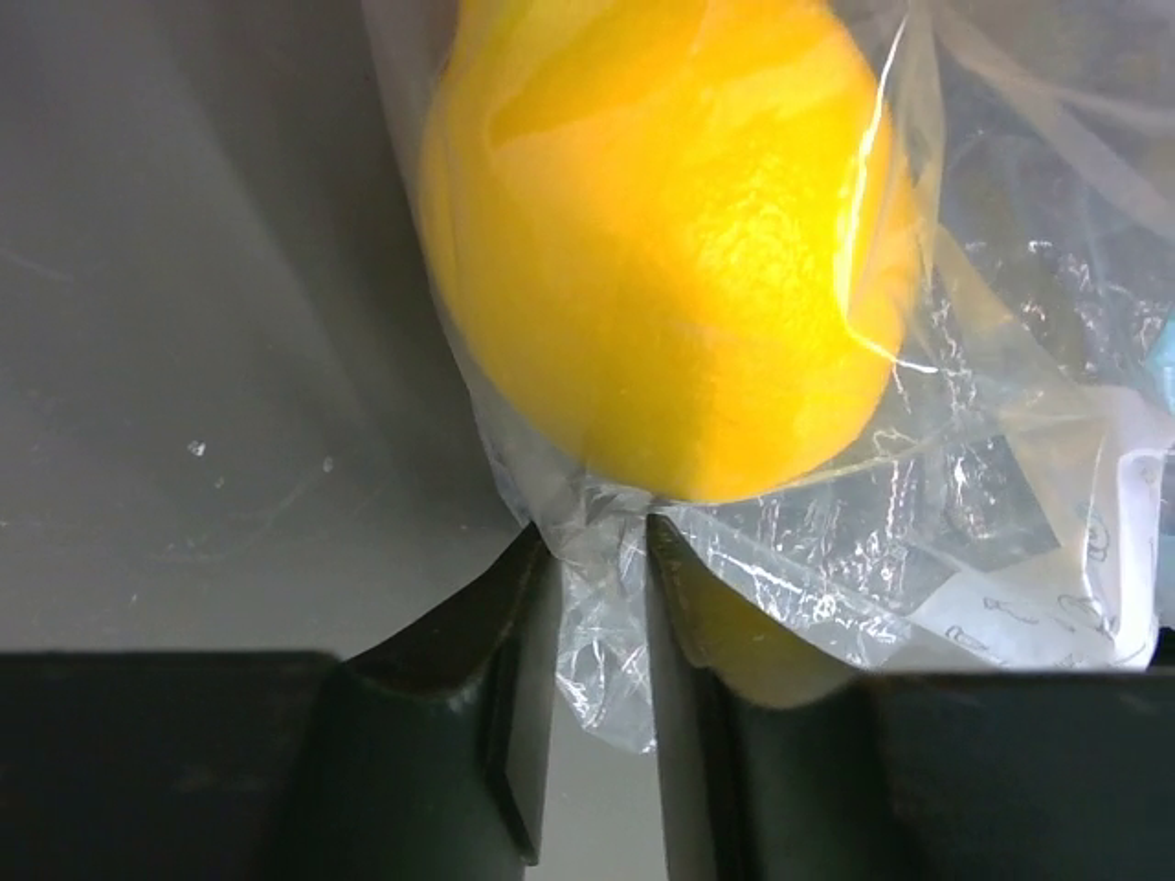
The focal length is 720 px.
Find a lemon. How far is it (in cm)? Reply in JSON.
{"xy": [667, 193], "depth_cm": 9.2}
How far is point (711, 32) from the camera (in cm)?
8.9
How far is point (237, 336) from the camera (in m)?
0.118
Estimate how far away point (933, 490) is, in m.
0.197
